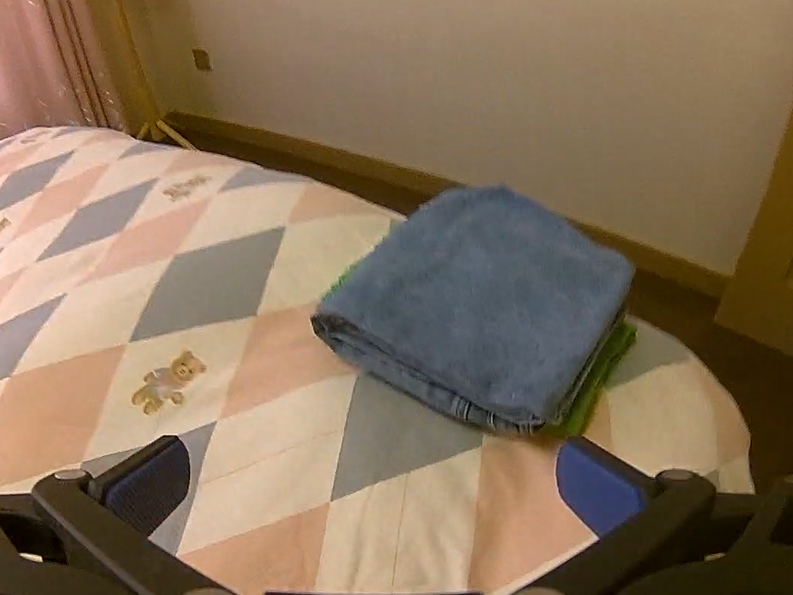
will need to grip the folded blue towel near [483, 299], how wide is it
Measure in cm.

25.1cm

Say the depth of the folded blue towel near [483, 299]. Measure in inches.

19.3in

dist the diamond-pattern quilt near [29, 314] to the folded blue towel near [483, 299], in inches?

19.8in

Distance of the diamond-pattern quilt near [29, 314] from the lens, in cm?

56.5cm

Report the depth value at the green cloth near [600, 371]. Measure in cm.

46.9cm

